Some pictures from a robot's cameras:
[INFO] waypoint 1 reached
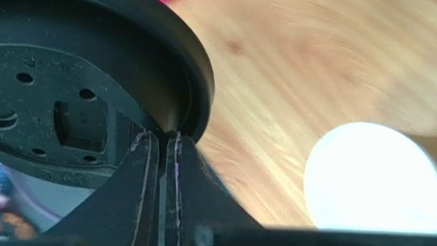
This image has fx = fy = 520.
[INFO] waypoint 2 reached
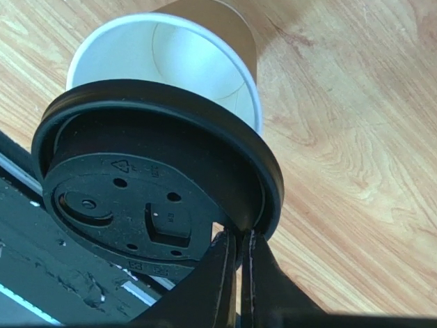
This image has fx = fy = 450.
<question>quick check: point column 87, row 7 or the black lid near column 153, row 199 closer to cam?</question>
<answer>Of point column 87, row 7 and the black lid near column 153, row 199, the camera is closer to the black lid near column 153, row 199.</answer>
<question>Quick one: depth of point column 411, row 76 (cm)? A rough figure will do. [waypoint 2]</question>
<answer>Point column 411, row 76 appears at a camera distance of 26cm.</answer>
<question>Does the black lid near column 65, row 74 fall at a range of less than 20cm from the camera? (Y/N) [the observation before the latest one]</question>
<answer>Y</answer>
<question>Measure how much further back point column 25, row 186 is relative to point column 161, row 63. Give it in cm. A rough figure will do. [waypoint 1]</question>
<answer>The difference in camera distance, point column 25, row 186 minus point column 161, row 63, is 71cm.</answer>
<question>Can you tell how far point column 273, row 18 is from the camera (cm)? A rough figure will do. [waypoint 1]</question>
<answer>The depth at point column 273, row 18 is 49cm.</answer>
